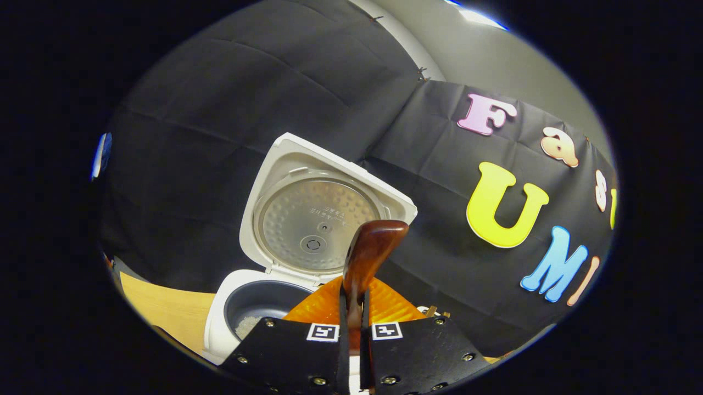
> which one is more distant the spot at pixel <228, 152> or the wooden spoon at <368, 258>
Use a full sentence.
As for the spot at pixel <228, 152> and the wooden spoon at <368, 258>, the farther away is the spot at pixel <228, 152>.
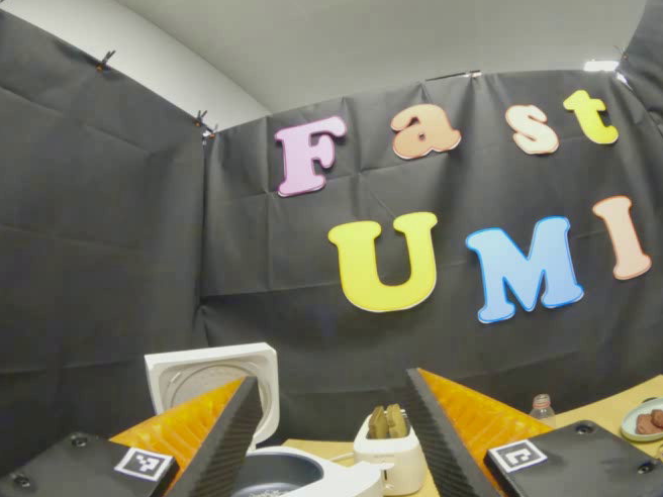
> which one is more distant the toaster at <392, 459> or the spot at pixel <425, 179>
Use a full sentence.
As for the toaster at <392, 459> and the spot at pixel <425, 179>, the farther away is the spot at pixel <425, 179>.
